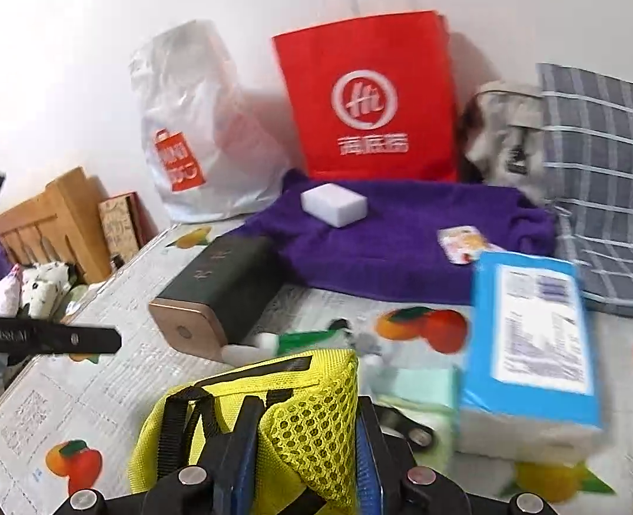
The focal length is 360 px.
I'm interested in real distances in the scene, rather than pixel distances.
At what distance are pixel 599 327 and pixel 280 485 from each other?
31.8 centimetres

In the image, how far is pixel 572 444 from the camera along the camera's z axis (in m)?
0.153

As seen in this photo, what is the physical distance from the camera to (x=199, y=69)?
44.7cm

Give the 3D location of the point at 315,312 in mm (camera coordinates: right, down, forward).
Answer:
(-1, 54, 354)

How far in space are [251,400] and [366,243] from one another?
34.4 cm

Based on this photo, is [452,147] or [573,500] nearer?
[573,500]

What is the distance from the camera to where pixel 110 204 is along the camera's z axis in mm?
903

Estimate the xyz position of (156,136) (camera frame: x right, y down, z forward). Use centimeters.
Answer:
(-24.7, -19.9, 51.2)

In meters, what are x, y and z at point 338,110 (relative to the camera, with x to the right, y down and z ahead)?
(0.032, -0.210, 0.486)

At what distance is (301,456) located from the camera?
9.2cm

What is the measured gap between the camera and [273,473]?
9.0cm

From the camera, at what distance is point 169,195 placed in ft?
1.930

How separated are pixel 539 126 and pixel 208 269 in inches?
17.07

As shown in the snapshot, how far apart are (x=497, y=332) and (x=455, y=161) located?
32.8 centimetres

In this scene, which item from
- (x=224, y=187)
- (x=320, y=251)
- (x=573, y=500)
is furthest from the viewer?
(x=224, y=187)

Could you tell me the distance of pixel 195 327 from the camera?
302 mm

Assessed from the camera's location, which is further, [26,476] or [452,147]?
[452,147]

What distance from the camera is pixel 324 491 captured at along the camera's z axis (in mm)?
89

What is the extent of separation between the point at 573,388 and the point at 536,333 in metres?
0.047

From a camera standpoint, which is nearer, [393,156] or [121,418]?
[121,418]

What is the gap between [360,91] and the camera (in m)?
0.459

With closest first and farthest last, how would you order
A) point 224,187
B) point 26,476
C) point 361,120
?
point 26,476, point 361,120, point 224,187

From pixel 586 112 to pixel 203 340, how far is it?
48.7cm
